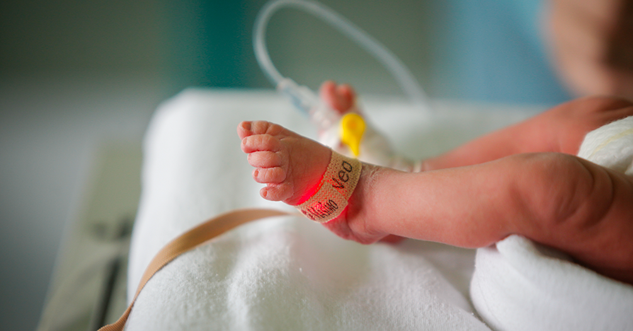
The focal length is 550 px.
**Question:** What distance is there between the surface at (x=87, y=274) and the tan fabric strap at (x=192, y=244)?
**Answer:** The distance is about 90 millimeters.

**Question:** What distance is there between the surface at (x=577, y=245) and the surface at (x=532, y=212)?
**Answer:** The distance is about 20 millimeters.

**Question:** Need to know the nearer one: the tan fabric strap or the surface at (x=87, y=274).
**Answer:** The tan fabric strap is closer.

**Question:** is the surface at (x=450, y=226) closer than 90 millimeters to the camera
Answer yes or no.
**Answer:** No

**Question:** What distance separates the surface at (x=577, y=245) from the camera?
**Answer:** I'd say 179 millimeters.

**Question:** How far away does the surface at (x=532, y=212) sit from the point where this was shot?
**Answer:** 176 millimeters, roughly.

